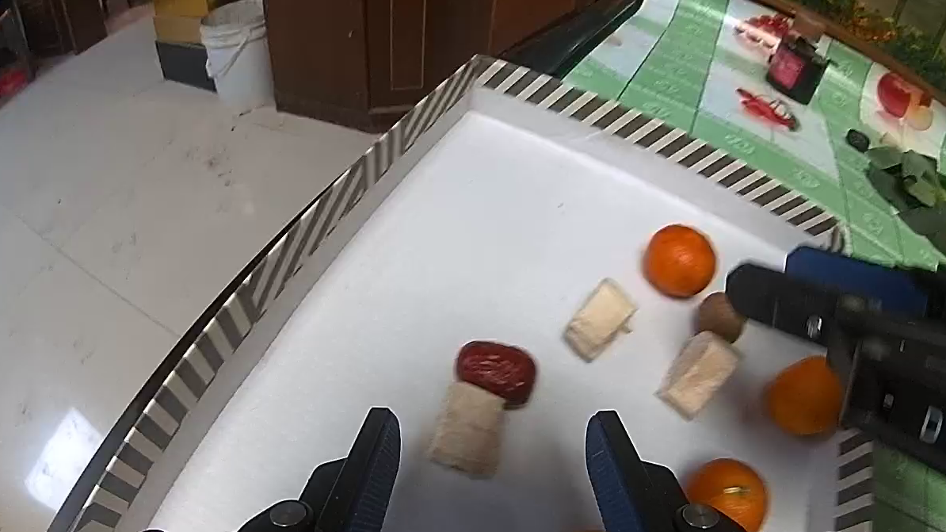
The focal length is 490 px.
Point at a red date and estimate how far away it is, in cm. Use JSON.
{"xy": [503, 370], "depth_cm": 15.7}
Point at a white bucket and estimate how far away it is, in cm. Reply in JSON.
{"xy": [234, 34], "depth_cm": 130.6}
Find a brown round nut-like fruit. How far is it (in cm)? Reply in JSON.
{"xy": [715, 316], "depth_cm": 18.6}
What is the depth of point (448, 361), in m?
0.173
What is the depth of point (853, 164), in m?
0.342
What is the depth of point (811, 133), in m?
0.359
